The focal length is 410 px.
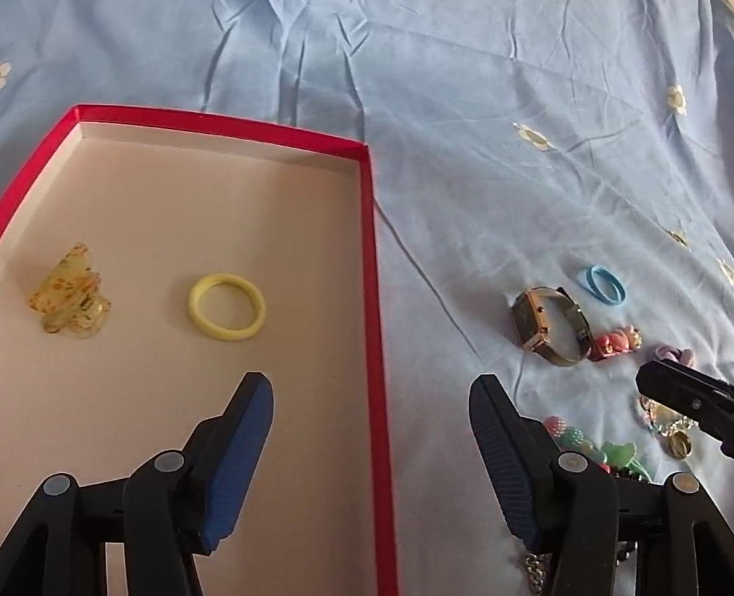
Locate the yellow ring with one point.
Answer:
(227,306)

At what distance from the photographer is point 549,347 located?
23.1cm

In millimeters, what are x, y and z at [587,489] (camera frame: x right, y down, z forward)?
(42, 38, 65)

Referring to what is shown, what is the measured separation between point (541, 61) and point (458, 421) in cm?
44.3

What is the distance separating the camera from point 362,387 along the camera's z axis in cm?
19.2

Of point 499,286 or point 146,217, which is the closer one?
point 146,217

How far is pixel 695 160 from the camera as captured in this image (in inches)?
18.41

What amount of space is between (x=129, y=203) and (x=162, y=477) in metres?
0.19

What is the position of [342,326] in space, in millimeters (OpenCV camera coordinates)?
(-12, 14, 206)

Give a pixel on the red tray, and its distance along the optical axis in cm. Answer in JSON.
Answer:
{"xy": [367, 266], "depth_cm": 20.6}

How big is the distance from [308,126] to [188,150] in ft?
0.37

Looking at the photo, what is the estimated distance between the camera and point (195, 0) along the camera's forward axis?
29.2 cm

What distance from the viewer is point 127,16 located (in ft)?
0.90

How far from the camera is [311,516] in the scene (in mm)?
152

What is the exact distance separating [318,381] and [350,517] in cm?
6.5

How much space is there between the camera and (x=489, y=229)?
297mm

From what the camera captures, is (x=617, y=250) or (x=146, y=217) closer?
(x=146, y=217)

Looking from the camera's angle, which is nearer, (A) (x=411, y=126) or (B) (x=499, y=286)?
(B) (x=499, y=286)

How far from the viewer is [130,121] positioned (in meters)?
0.22
